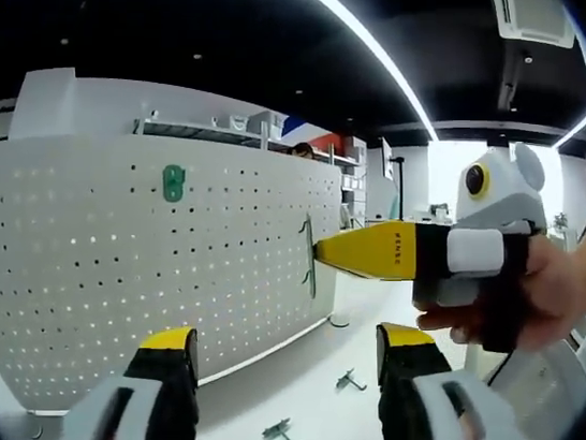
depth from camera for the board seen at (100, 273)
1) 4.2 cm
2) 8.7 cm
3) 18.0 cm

3

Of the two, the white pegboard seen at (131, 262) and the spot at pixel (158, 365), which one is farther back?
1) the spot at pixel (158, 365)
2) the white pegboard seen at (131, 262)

2

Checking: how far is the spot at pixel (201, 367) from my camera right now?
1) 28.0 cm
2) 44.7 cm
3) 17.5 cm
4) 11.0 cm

1

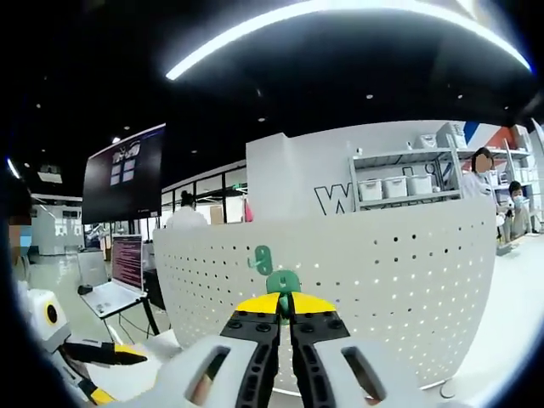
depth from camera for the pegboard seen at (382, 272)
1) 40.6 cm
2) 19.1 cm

2

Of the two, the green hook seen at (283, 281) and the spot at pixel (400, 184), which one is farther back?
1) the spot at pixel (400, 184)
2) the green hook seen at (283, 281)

1

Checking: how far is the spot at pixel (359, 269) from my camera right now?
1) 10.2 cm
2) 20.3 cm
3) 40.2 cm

2

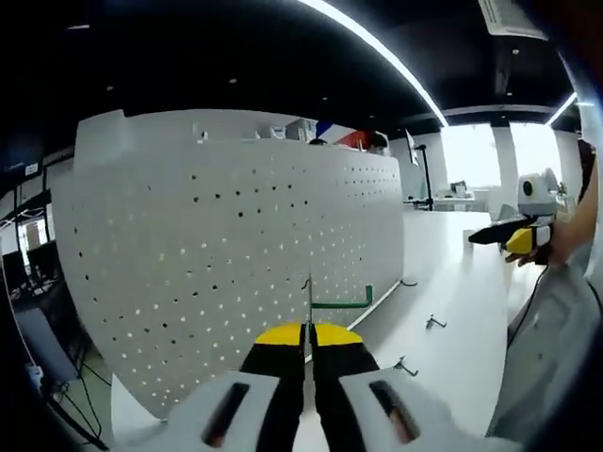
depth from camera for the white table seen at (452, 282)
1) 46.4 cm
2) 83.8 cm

1

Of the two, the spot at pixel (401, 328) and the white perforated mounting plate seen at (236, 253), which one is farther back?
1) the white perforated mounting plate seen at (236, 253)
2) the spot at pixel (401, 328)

2

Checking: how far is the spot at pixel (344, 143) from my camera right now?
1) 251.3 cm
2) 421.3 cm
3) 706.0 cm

2

